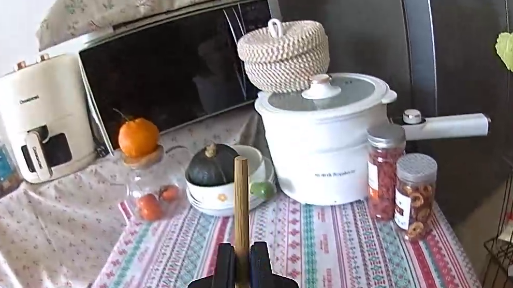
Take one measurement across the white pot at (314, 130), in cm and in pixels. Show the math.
True size ≈ 21.5 cm
Edges: (318, 76), (355, 200)
Size in pixels = √((355 - 318)² + (200 - 76)²) = 129 px
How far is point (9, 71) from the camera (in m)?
0.75
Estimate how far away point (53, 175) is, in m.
0.69
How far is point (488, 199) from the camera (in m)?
0.81
